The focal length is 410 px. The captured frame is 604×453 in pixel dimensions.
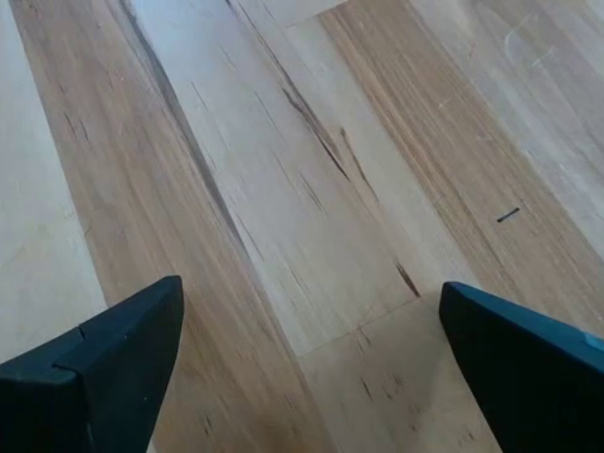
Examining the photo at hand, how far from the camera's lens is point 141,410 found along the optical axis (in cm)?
7.6

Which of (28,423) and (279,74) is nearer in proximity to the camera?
(28,423)

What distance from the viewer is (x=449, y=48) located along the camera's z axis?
141 mm

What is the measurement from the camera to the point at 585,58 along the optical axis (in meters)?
0.14

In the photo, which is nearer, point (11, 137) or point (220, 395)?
point (220, 395)

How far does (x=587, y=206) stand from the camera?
123 millimetres

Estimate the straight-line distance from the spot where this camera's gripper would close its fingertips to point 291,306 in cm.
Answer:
1.3

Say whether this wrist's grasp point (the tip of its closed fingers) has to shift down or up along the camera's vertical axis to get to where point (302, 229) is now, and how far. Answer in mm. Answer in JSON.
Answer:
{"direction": "up", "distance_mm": 18}

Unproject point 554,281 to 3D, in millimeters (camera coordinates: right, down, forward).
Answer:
(70, 15, 117)

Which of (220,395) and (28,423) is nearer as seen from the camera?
(28,423)

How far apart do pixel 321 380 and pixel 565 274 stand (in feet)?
0.24

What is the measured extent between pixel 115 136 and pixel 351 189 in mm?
83

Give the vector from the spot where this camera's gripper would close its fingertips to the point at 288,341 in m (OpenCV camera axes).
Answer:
(-0.009, 0.014, 0.006)

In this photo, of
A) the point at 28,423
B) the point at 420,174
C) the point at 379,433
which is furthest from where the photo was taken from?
the point at 420,174

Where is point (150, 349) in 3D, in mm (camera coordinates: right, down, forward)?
(-30, 24, 79)

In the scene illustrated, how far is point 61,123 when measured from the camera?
14.0 cm

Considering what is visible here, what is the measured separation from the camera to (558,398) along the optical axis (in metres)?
0.07

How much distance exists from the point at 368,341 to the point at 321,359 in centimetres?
1.4

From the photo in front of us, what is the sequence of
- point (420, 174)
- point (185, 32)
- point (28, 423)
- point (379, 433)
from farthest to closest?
point (185, 32), point (420, 174), point (379, 433), point (28, 423)

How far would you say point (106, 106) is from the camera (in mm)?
141

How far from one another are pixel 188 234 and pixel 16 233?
58 mm

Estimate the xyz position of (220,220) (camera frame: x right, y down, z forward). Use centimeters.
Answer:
(-2.6, -0.2, 12.7)

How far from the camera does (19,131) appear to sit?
5.49 inches

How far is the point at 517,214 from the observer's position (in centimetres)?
12.3

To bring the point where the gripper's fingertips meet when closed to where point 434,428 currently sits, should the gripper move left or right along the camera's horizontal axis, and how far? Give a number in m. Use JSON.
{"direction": "right", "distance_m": 0.030}

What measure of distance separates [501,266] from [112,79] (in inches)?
5.64

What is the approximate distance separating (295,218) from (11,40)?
133 millimetres
